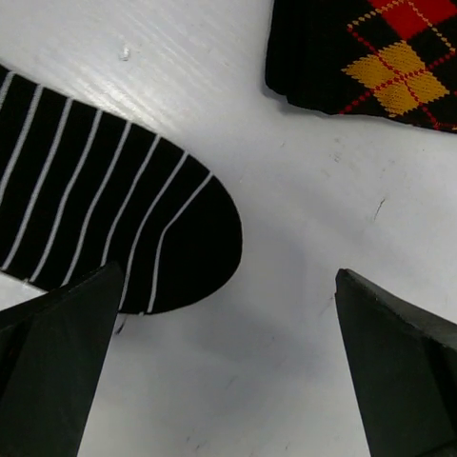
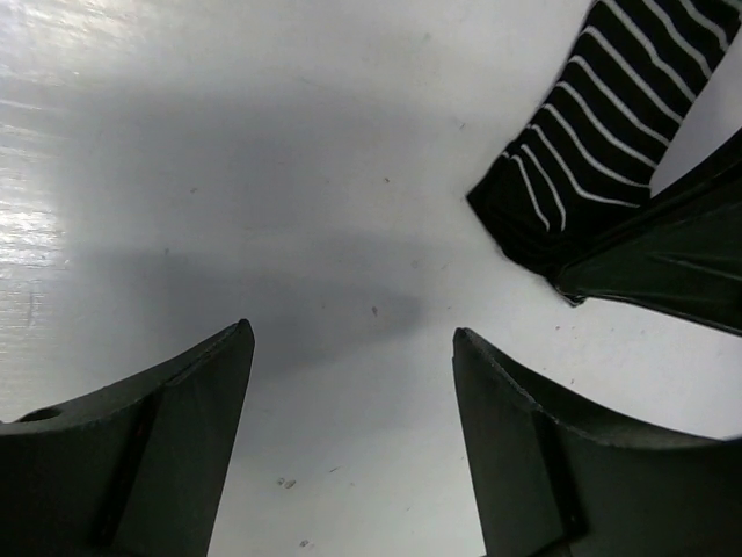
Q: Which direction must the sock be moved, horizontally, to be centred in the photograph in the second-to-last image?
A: right
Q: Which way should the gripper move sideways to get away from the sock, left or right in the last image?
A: left
